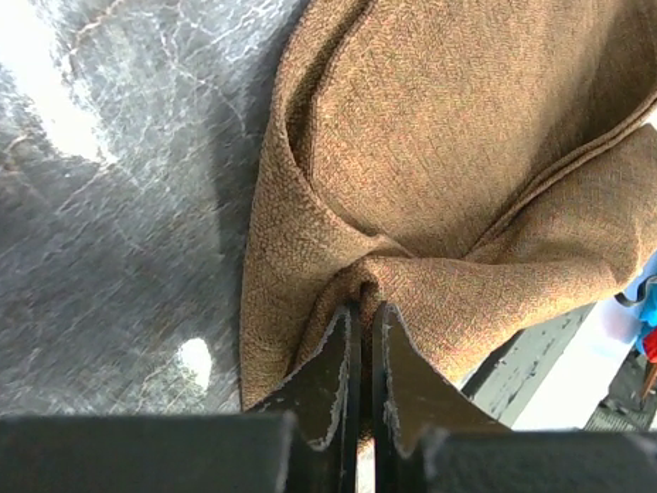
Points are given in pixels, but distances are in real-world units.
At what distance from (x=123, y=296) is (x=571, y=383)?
1.771 feet

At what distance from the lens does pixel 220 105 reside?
0.106m

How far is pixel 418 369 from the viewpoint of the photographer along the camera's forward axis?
0.316 ft

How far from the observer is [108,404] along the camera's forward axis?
11.6 centimetres

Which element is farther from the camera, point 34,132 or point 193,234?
point 193,234

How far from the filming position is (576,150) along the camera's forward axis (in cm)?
23.8

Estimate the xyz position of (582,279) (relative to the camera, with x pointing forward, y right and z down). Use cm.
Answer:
(20.9, 9.9, 1.3)

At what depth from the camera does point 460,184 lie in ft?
0.610

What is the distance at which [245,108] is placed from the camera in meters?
0.111

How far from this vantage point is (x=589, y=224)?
22.4 cm

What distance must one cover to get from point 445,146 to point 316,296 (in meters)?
0.064

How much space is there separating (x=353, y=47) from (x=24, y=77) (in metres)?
0.066

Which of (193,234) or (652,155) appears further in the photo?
(652,155)

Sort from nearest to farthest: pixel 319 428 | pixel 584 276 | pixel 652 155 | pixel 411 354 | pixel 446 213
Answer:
pixel 319 428 < pixel 411 354 < pixel 446 213 < pixel 584 276 < pixel 652 155

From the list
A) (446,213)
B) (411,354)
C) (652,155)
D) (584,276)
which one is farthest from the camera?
(652,155)

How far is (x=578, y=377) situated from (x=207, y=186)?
1.842 ft

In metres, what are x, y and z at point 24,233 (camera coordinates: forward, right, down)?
(0.089, -0.047, -0.002)

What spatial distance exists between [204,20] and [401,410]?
7.2 centimetres

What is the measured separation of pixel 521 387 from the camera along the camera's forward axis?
1.242ft

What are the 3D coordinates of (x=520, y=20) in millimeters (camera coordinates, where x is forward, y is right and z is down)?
(171, 61, -72)

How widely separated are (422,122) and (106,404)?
105 millimetres

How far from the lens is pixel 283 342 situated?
14.2cm

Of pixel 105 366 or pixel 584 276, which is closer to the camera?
pixel 105 366
